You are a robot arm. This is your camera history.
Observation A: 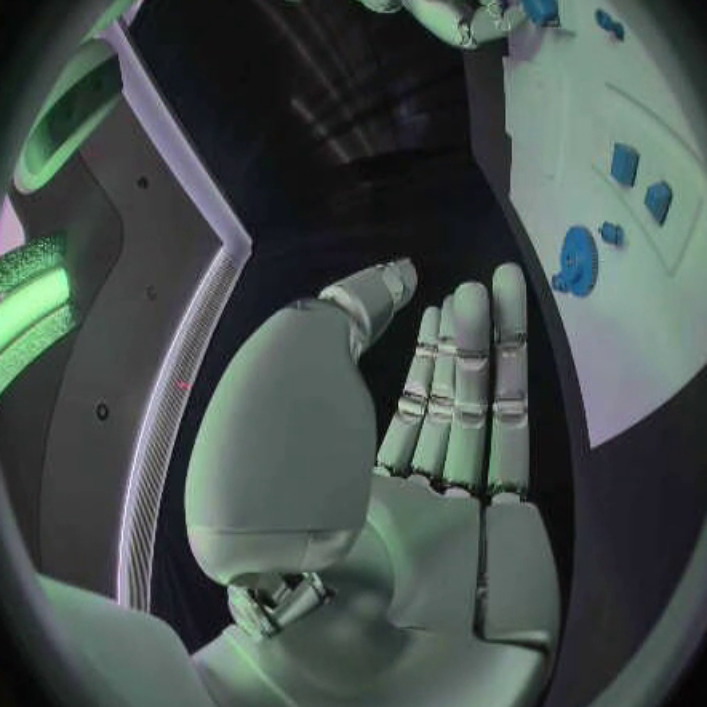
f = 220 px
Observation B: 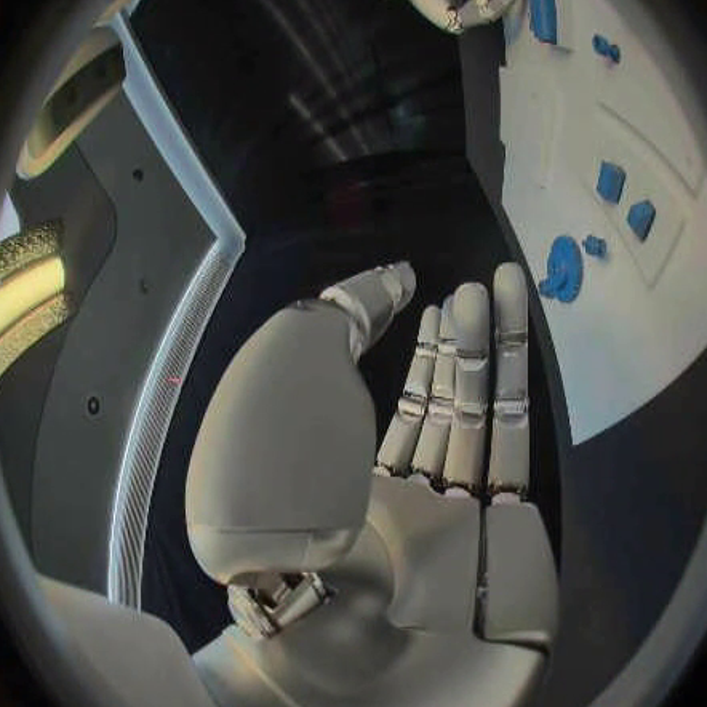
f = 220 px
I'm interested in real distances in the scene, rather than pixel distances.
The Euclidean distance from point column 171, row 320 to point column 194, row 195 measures 79 cm.
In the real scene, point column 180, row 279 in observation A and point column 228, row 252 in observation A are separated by 42 cm, point to point.
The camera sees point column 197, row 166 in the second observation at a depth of 124 cm.
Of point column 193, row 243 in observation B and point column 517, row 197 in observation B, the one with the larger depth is point column 193, row 243 in observation B.
